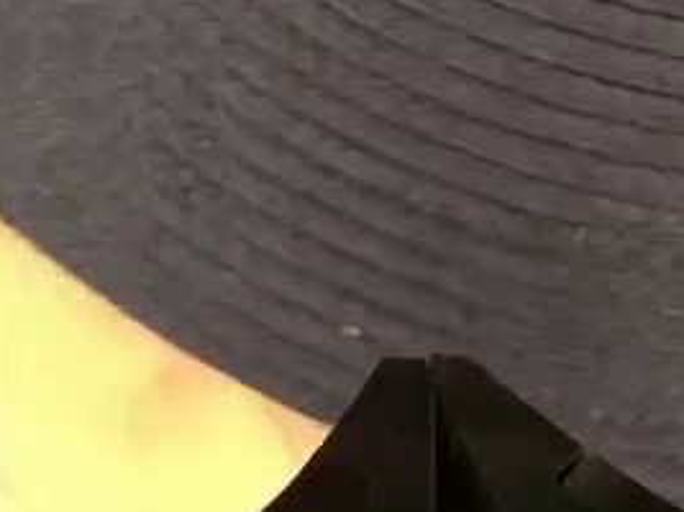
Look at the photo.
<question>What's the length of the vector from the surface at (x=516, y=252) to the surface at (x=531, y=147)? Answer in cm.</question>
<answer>1.5 cm</answer>
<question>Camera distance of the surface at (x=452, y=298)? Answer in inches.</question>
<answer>4.8 in</answer>
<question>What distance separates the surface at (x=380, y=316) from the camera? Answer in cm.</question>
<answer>12.4 cm</answer>
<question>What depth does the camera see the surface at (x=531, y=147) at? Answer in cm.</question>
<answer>11.6 cm</answer>
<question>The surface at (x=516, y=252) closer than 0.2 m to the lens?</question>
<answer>yep</answer>
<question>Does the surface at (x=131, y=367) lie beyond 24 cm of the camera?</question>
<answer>nope</answer>
